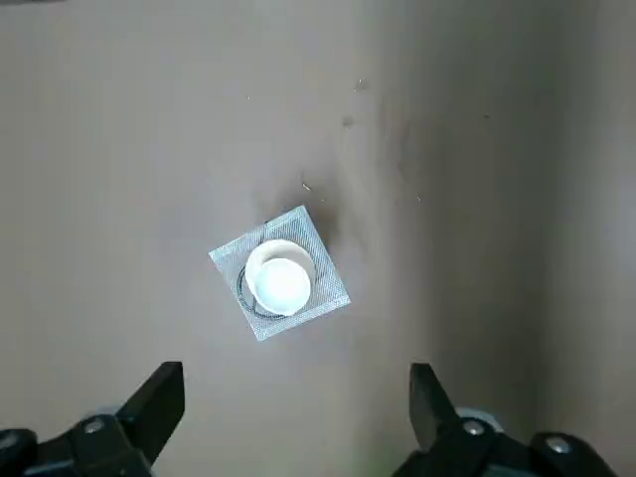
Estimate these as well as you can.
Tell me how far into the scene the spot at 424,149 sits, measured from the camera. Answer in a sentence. The distance from the camera to the spot at 424,149 is 545 mm.
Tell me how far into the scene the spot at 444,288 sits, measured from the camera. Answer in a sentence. The distance from the camera to the spot at 444,288 is 585 mm.
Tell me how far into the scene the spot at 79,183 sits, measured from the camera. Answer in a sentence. The distance from the camera to the spot at 79,183 is 579 mm.
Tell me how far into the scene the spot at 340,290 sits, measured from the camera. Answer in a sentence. The distance from the camera to the spot at 340,290 is 457 mm.
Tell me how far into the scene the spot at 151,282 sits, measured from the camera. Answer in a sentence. The distance from the camera to the spot at 151,282 is 606 mm.
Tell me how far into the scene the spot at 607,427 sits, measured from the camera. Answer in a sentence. The distance from the camera to the spot at 607,427 is 619 mm.
